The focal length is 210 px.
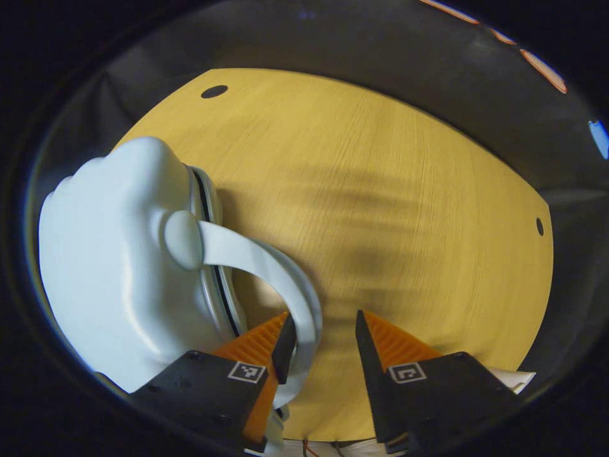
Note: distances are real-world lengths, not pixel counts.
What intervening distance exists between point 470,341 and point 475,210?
26.0 centimetres

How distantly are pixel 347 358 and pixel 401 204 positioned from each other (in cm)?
24.6

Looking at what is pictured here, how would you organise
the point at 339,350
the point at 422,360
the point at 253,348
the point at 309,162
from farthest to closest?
the point at 309,162 > the point at 339,350 > the point at 253,348 > the point at 422,360

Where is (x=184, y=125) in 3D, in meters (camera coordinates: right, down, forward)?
(-0.241, -0.224, 0.296)

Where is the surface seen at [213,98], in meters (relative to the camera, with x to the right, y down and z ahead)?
(-0.205, -0.313, 0.315)

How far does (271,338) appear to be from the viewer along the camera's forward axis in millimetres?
106

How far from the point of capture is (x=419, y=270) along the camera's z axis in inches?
9.20

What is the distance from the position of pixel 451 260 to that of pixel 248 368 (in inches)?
11.65

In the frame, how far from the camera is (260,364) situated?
77mm

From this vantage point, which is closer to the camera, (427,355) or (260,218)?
(427,355)

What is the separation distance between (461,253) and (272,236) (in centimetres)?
27.9

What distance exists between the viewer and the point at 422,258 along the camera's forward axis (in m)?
0.239

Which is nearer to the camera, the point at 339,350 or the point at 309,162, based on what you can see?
the point at 339,350

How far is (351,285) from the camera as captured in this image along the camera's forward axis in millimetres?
226

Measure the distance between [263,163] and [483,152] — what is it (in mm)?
478

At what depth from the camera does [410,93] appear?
0.276m

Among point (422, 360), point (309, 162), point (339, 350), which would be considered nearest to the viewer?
point (422, 360)

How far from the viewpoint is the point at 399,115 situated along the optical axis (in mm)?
312

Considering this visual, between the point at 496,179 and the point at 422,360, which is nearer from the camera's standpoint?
the point at 422,360

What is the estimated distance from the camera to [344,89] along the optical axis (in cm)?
32.4

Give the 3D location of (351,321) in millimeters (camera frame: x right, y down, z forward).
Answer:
(52, 125, 212)

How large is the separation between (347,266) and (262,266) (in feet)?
0.408

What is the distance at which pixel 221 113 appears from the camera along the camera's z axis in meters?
0.302
